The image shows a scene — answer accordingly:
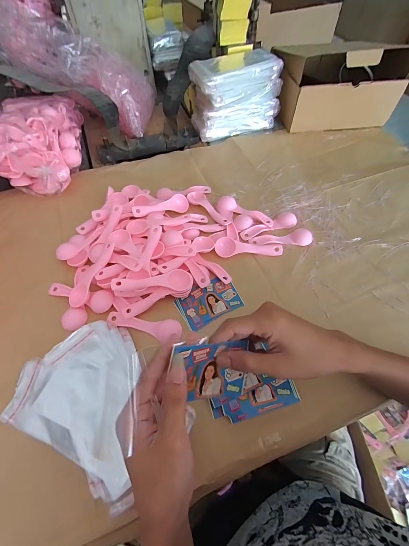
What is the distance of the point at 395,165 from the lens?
21.71 inches

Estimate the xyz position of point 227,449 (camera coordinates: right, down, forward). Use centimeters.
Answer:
(2.7, 20.7, 30.0)

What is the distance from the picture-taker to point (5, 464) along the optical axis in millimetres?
389

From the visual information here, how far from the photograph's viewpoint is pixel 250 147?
1.991 ft

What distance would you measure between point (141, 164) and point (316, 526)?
68.4cm

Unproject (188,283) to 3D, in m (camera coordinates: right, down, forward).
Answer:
(-0.024, 0.015, 0.385)

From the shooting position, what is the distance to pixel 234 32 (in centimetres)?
57.6

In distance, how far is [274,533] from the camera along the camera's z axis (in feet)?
1.043

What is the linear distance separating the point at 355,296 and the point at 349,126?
0.585 metres

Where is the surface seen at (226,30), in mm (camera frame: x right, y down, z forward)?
(50, -542, 574)

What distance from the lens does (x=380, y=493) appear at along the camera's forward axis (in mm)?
552

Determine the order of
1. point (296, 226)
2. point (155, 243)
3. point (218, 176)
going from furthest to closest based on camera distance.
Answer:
point (218, 176) → point (296, 226) → point (155, 243)

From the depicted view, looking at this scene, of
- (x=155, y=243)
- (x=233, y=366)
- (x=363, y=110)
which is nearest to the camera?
(x=233, y=366)

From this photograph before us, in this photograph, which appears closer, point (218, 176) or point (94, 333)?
point (94, 333)

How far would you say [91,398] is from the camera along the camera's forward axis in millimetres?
309

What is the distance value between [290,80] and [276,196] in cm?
30.3

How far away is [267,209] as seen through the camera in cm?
48.9

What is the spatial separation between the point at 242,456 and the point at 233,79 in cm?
67.9

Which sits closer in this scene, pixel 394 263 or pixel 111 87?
pixel 394 263

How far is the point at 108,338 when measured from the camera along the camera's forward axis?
0.348 m

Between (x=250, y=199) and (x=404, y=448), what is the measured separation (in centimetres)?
84.6

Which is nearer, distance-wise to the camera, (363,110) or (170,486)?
(170,486)

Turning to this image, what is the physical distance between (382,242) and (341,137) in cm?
33.6
